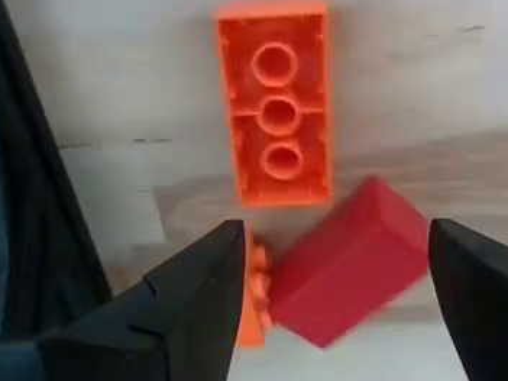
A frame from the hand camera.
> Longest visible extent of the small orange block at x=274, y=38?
About 71 mm
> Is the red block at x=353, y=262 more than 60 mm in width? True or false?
False
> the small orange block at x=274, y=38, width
About 33 mm
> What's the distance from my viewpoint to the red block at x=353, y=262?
About 167 mm
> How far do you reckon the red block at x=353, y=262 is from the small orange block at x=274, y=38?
About 82 mm
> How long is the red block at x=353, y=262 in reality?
About 68 mm
